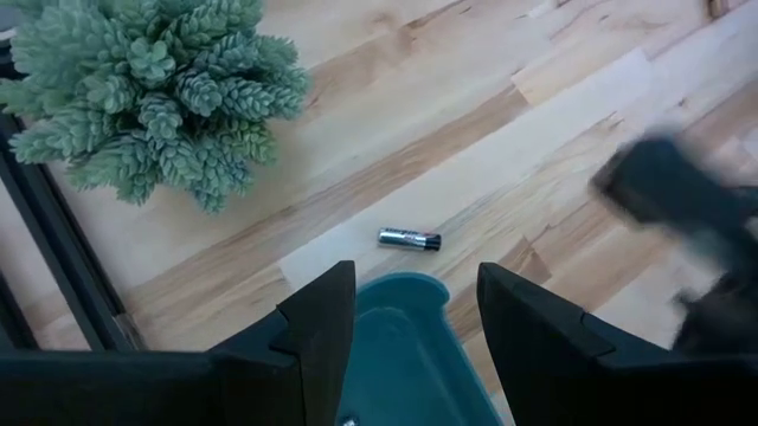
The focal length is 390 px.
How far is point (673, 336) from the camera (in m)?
0.326
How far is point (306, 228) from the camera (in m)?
0.304
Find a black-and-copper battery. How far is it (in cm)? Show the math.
Pixel: (400, 238)
Opposite edges: (378, 235), (440, 244)
Apparent size = √((440 - 378)² + (244 - 235)²) = 63 px
True size ≈ 5.0 cm
Depth = focal length · true size / apparent size = 390 · 5.0 / 63 = 31.0 cm
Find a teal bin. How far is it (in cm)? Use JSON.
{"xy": [415, 386], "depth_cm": 28.5}
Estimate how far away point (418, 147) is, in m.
0.335
